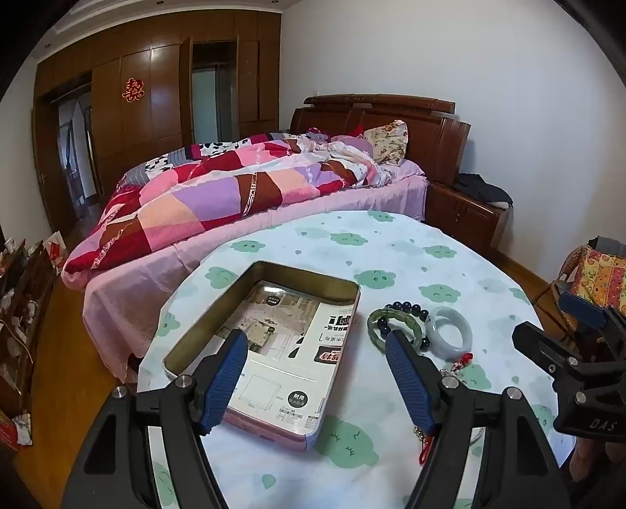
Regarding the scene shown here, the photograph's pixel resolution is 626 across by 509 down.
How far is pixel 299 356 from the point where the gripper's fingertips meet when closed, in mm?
135

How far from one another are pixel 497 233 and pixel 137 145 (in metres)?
3.63

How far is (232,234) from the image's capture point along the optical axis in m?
0.81

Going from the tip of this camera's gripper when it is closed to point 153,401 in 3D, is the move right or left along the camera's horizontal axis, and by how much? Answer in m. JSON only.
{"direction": "left", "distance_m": 0.058}

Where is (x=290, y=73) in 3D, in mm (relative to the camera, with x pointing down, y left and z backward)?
(-2672, 334, -2449)

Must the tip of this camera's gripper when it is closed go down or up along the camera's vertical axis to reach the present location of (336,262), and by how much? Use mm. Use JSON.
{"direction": "up", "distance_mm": 48}

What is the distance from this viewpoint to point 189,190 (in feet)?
2.57

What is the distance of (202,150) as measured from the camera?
1.67 m

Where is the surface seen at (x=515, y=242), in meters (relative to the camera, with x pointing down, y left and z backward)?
(-0.200, -1.435, -1.282)

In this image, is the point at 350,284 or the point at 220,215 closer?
the point at 350,284

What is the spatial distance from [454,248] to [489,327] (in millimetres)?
204

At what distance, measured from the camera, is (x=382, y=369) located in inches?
9.39

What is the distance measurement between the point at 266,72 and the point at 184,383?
12.324ft

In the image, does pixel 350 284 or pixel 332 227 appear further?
pixel 332 227

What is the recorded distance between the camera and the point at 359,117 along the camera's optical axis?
177.9 centimetres

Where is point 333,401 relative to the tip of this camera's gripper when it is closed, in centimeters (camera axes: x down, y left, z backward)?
(9.3, -1.7, -7.8)

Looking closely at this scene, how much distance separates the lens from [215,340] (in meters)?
0.26

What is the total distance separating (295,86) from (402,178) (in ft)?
7.56

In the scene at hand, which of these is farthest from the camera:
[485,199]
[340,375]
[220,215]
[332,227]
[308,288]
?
[485,199]

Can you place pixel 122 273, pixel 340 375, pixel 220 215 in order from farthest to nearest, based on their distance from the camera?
1. pixel 220 215
2. pixel 122 273
3. pixel 340 375

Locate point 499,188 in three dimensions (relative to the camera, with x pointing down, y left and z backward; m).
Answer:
(-0.559, -1.260, -1.218)

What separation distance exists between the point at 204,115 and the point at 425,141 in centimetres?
333.1

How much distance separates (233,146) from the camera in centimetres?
179.7

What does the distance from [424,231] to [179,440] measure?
1.746 feet

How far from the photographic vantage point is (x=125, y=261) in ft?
2.02

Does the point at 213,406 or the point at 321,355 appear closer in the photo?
the point at 213,406

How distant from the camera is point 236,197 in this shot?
836mm
